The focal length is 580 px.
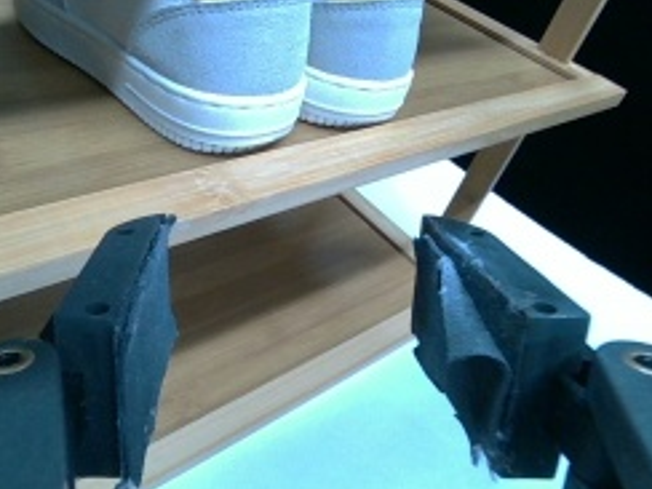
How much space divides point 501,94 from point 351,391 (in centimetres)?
19.8

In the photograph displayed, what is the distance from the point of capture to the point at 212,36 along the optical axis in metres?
0.176

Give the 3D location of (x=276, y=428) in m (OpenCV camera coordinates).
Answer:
(-0.030, 0.108, 0.341)

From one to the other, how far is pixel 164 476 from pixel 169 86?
0.676 ft

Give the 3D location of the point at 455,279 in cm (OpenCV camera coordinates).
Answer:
(2.0, 0.5, 9.6)

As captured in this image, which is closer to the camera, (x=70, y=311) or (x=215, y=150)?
(x=70, y=311)

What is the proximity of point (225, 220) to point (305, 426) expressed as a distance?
8.07 inches

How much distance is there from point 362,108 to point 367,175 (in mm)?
28

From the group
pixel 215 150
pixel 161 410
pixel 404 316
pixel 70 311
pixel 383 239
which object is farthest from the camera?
pixel 383 239

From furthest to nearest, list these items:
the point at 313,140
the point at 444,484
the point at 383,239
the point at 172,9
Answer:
the point at 383,239
the point at 444,484
the point at 313,140
the point at 172,9

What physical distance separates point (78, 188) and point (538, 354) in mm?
139

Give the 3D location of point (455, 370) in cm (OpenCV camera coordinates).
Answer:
(1.7, 1.7, 8.4)

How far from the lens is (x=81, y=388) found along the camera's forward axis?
0.071 meters

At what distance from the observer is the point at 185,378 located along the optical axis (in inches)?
13.39

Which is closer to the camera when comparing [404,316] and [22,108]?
[22,108]

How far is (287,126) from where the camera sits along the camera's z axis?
21.3 centimetres

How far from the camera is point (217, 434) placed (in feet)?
1.042

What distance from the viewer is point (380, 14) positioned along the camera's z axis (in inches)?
8.42

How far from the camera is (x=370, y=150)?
0.228 meters

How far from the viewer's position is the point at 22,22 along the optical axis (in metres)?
0.229

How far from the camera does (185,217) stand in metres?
0.169

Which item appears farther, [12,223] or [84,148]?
[84,148]

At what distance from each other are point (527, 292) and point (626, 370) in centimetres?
1.6
